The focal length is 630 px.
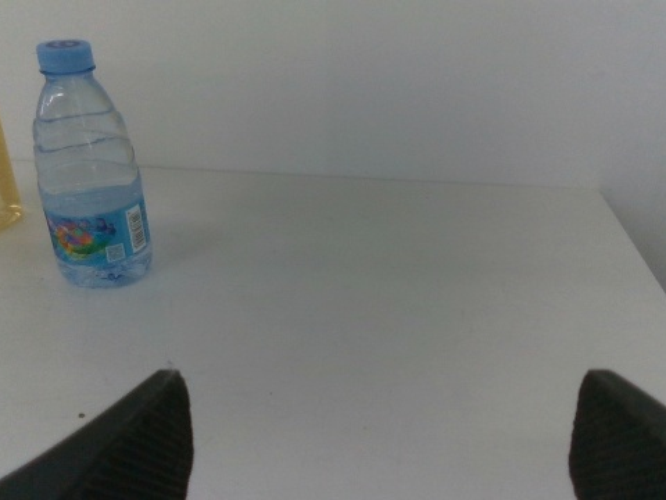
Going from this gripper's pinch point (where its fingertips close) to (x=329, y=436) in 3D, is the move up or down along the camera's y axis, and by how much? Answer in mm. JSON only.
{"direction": "down", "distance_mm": 65}

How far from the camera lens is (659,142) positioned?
59.5 cm

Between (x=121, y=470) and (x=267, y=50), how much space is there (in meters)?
0.535

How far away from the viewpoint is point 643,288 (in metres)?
0.466

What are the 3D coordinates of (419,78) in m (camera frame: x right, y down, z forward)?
(0.080, -0.159, 0.581)

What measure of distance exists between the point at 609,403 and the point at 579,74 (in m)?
0.533

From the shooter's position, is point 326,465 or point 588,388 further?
point 326,465

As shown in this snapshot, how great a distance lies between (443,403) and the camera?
0.351 meters

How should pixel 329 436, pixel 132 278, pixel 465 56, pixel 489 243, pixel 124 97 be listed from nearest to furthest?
pixel 329 436, pixel 132 278, pixel 489 243, pixel 465 56, pixel 124 97

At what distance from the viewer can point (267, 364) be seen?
379 mm

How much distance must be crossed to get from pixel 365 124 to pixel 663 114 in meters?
0.277

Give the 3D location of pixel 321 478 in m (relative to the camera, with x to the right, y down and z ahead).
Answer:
(-0.006, 0.110, 0.304)

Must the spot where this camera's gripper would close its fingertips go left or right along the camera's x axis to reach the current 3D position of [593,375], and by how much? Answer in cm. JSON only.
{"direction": "right", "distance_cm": 3.8}

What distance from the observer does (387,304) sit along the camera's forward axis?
1.437 ft

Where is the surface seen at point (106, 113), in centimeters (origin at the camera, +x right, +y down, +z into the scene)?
(-14.5, -8.8, 40.6)

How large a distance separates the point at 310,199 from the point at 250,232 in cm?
8.5

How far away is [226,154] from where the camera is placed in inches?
24.86

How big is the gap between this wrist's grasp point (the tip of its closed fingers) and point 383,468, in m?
0.206

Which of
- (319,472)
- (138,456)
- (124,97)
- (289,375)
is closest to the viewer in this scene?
(138,456)

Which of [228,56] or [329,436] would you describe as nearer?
[329,436]

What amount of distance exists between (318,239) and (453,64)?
0.207 m

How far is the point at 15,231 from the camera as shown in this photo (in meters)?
0.523

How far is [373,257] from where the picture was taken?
1.633 feet

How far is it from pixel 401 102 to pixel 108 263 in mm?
308

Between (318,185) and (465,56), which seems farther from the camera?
(318,185)

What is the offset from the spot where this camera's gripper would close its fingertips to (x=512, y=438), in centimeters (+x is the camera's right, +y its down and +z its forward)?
(8.5, 6.6, 21.0)

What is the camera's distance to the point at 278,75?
588mm
